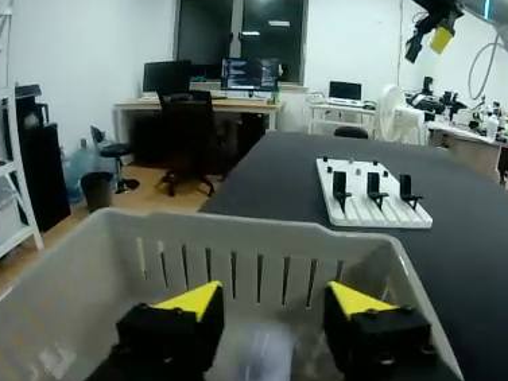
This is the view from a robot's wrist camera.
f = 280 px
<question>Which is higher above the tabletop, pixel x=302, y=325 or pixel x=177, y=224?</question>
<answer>pixel x=177, y=224</answer>
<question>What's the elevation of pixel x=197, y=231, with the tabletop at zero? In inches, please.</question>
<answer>2.6 in</answer>
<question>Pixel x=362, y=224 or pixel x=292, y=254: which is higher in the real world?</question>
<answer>pixel x=292, y=254</answer>
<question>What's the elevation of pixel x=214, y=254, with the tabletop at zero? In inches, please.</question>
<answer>1.9 in</answer>
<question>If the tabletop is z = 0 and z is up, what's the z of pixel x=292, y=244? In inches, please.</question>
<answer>2.5 in</answer>
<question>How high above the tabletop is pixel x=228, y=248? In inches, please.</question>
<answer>2.2 in</answer>
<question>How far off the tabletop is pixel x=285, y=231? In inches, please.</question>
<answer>2.9 in</answer>
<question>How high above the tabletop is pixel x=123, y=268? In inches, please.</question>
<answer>0.9 in</answer>
